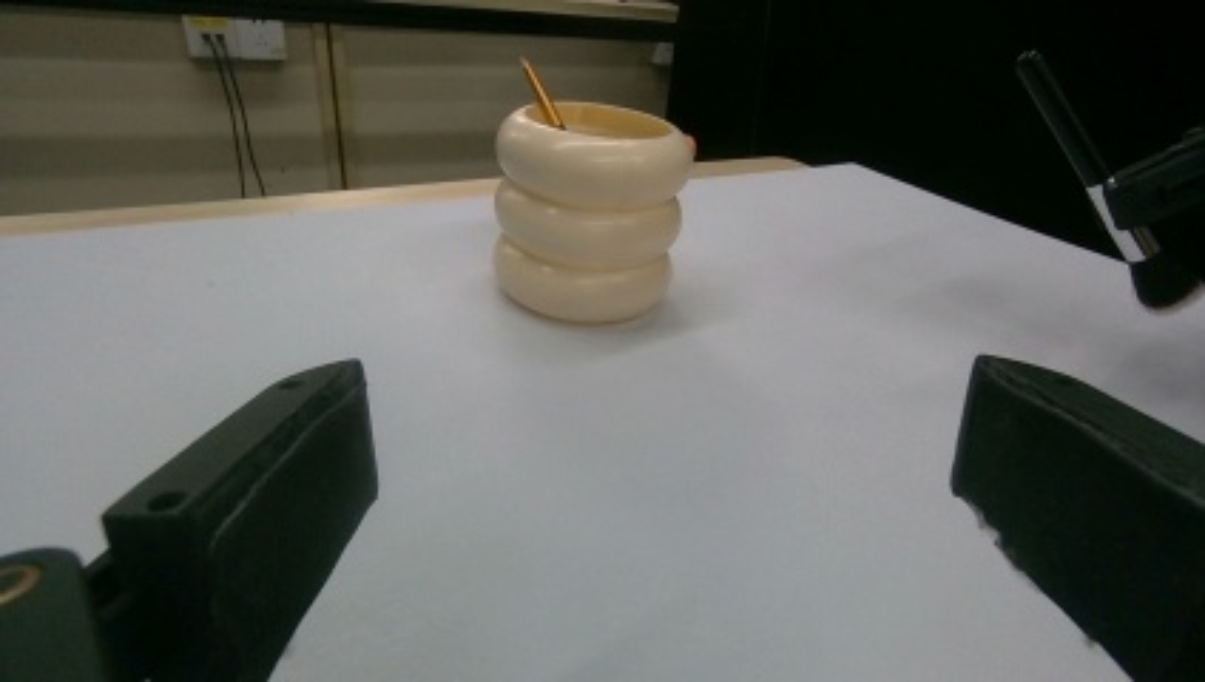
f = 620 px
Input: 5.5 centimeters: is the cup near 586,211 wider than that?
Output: yes
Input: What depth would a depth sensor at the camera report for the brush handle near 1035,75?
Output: 30.1 centimeters
